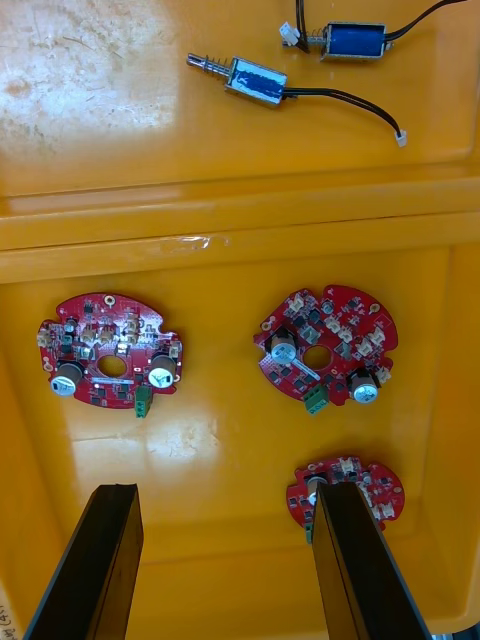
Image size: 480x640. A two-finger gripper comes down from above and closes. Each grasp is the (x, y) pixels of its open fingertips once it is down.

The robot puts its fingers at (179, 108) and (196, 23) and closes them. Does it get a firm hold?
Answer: No

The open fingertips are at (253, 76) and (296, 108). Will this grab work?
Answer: No

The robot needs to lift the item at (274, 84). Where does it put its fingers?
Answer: [[272, 125], [287, 58]]

